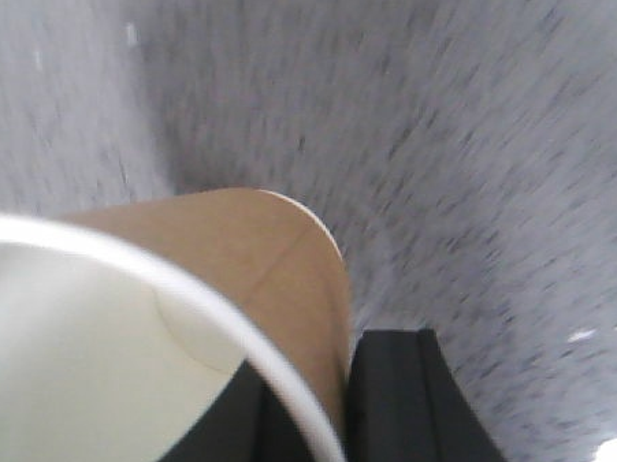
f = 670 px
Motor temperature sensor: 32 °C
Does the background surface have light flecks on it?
Yes, it does.

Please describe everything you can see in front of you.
A pale, curved rim fills the lower left, with a rounded tan shape next to it and something dark at the bottom. Behind them is a grey surface with scattered light marks. The view is close up and rather blurry, so I can't say for certain what the objects are.

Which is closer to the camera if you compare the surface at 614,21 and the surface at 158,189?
The surface at 614,21.

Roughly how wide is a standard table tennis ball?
About 40 millimetres.

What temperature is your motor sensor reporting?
My motor sensor is reporting 32 °C.

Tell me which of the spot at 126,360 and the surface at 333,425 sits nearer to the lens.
The surface at 333,425.

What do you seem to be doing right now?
I seem to be handling or reaching for a rounded, pale-rimmed object over a speckled surface.

